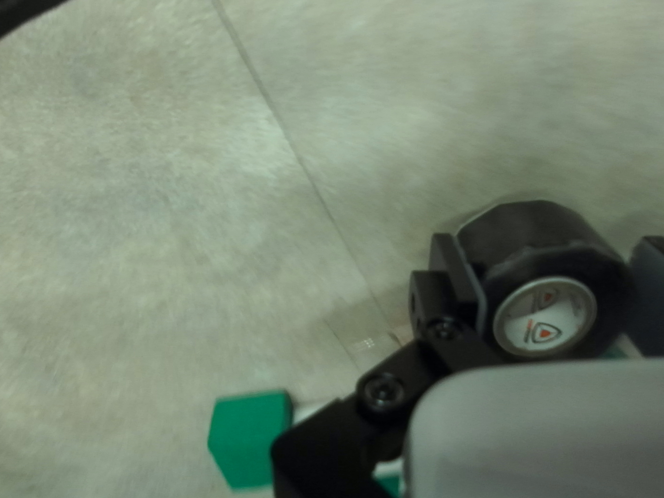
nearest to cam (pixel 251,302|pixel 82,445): pixel 251,302
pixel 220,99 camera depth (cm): 16.3
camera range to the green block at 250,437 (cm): 22.7
